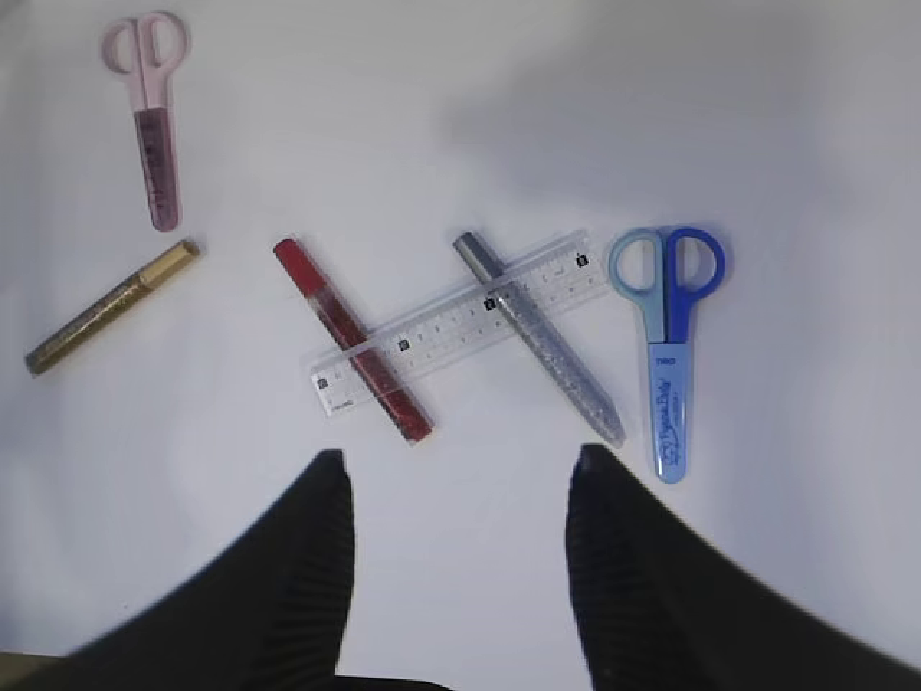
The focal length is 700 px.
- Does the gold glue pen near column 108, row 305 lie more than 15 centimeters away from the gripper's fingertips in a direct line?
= yes
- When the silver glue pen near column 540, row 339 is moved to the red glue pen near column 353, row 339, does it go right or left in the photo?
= left
